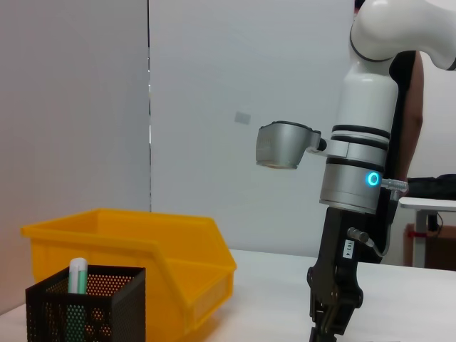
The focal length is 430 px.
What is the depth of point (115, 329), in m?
0.33
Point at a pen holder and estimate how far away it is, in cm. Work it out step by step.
Pixel: (108, 313)
Endpoints: (26, 303), (144, 303)
Span in pixels = 144 - 26 = 118 px
True span ~ 9.5 cm
Depth = focal length * true span / span in pixels = 430 * 9.5 / 118 = 34.6 cm
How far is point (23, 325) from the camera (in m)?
0.53
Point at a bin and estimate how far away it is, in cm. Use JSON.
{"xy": [184, 254], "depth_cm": 57.6}
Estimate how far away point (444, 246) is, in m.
2.29
